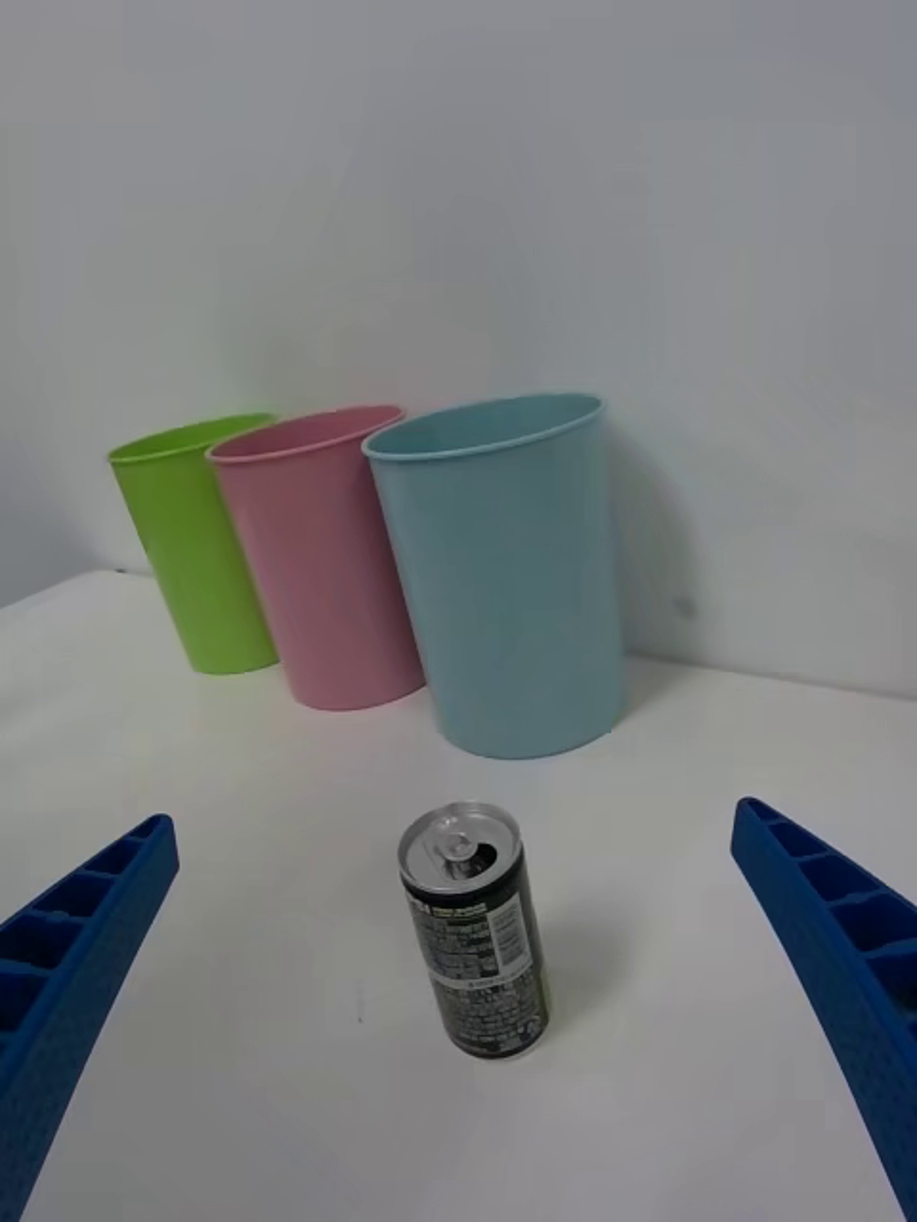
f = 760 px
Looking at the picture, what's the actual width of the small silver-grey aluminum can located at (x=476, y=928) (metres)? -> 0.049
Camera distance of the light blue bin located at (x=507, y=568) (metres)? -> 0.463
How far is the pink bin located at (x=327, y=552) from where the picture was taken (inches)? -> 22.4
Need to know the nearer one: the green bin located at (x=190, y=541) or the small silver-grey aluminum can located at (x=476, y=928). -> small silver-grey aluminum can
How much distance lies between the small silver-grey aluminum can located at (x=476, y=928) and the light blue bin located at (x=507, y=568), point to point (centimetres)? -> 22.9
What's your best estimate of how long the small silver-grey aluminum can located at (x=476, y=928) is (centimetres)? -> 11.3
